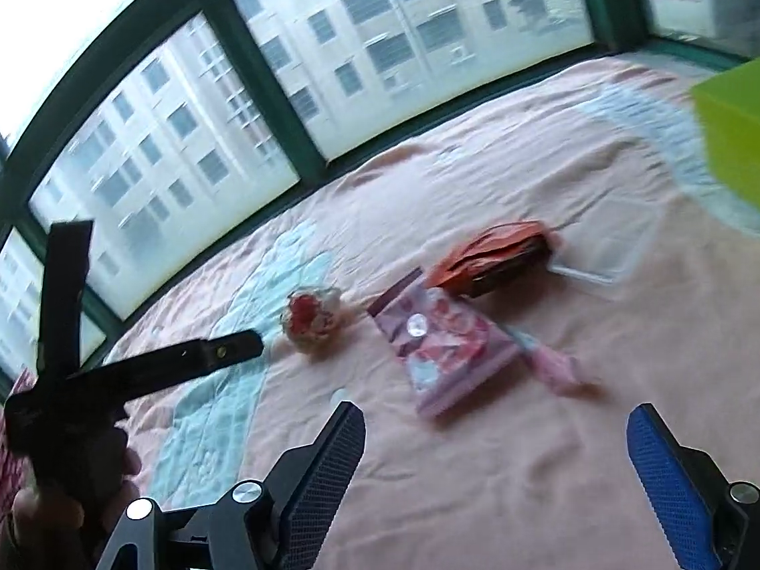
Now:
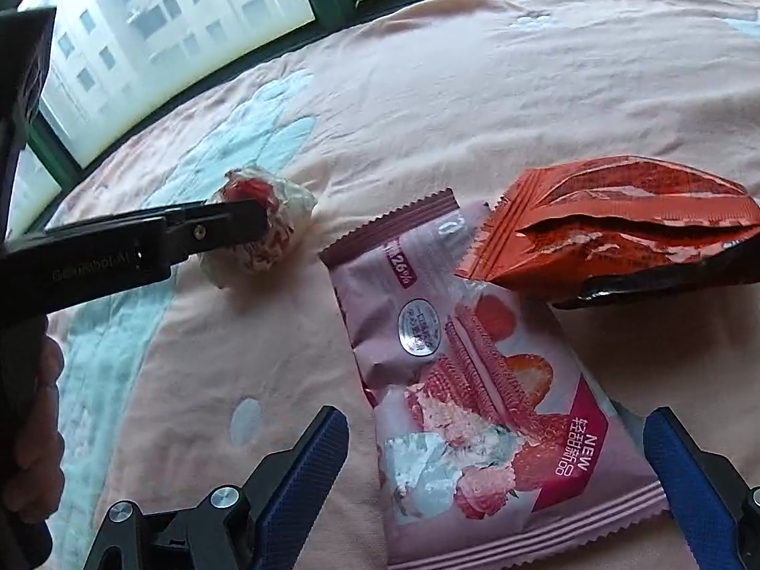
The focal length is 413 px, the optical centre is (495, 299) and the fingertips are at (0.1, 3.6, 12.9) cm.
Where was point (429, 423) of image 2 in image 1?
[427, 357]
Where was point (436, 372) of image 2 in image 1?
[426, 337]
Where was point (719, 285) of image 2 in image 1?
[531, 265]
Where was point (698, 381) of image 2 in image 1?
[541, 309]
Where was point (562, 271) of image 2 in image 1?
[461, 279]
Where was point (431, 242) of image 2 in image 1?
[415, 289]
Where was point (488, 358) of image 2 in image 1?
[443, 323]
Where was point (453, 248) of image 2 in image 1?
[424, 288]
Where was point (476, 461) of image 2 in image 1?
[445, 359]
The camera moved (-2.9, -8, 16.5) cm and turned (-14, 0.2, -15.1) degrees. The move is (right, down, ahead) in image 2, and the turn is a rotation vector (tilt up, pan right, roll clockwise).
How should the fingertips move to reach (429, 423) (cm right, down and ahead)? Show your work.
Same point in image 1: (427, 357)
Lens distortion: small
With the camera's turn undone = (427, 357) rotated by (14, -0.2, 15.1) degrees = (426, 237)
Disparity in y = 237 - 423 = -186 px
Pixels from centre = 237 - 299 = -62 px
Depth = (focal length * move down - pixels from centre * move ahead) / disparity = (413 * (-8) - (-62) * 16.5) / (-186) = (-3304 - (-1023)) / (-186) = -2281 / (-186) = 12.3 cm
Right of the camera = (x - centre x) * depth / focal length = (429 - 495) * 12.3 / 413 = -2.0 cm
Down from the camera = (y - centre y) * depth / focal length = (423 - 299) * 12.3 / 413 = 3.7 cm
From the fingertips = (right, down, depth) - fingertips = (-2.0, 3.7, 12.3) - (0.1, 3.6, 12.9) = (-2.1, 0.1, -0.6) cm
Would closing now pinch that exact spot? maybe
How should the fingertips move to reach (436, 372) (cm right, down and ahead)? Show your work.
Same point in image 1: (426, 337)
Lens distortion: small
With the camera's turn undone = (426, 337) rotated by (14, -0.2, 15.1) degrees = (429, 217)
Disparity in y = 217 - 372 = -155 px
Pixels from centre = 217 - 299 = -82 px
Depth = (focal length * move down - pixels from centre * move ahead) / disparity = (413 * (-8) - (-82) * 16.5) / (-155) = (-3304 - (-1353)) / (-155) = -1951 / (-155) = 12.6 cm
Right of the camera = (x - centre x) * depth / focal length = (436 - 495) * 12.6 / 413 = -1.8 cm
Down from the camera = (y - centre y) * depth / focal length = (372 - 299) * 12.6 / 413 = 2.2 cm
From the fingertips = (right, down, depth) - fingertips = (-1.8, 2.2, 12.6) - (0.1, 3.6, 12.9) = (-1.9, -1.4, -0.3) cm
Would closing now pinch that exact spot? maybe
